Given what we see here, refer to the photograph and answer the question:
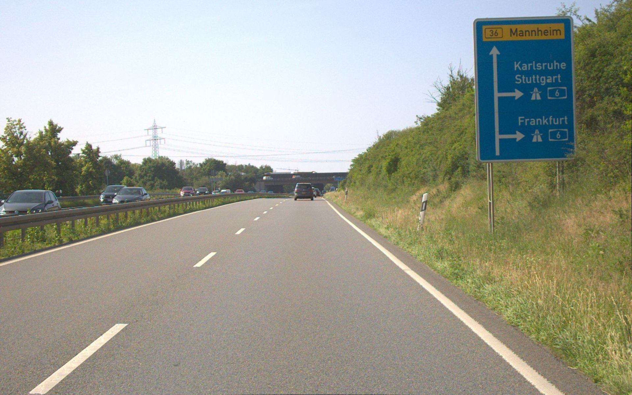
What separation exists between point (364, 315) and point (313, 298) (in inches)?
71.6

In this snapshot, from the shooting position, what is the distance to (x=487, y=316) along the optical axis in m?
12.5

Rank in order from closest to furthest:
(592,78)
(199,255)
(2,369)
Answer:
1. (2,369)
2. (199,255)
3. (592,78)

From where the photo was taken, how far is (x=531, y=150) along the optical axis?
92.9 feet

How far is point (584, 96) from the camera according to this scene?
2832cm

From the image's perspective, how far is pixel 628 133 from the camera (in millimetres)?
24938

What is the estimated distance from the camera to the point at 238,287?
15.8 m

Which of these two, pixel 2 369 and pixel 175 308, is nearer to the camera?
pixel 2 369

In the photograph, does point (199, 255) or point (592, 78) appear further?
point (592, 78)

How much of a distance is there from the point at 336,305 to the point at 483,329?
8.45ft

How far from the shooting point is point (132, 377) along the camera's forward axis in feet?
28.6

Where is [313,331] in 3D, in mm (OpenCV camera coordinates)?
(-3, 1362, 11234)

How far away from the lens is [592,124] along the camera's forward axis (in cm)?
3080

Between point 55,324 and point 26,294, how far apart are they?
3391 mm

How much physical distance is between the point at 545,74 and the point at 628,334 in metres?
20.1

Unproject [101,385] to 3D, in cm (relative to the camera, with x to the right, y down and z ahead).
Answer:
(-157, 141, 833)

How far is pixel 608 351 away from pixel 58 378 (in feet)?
14.5

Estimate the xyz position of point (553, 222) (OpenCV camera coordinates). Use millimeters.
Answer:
(5408, 656, 25432)

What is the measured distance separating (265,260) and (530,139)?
9886 mm

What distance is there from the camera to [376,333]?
36.6 ft

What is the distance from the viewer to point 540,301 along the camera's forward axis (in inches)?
467

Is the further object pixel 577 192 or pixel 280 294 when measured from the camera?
pixel 577 192

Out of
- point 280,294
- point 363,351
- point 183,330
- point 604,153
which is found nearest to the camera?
point 363,351
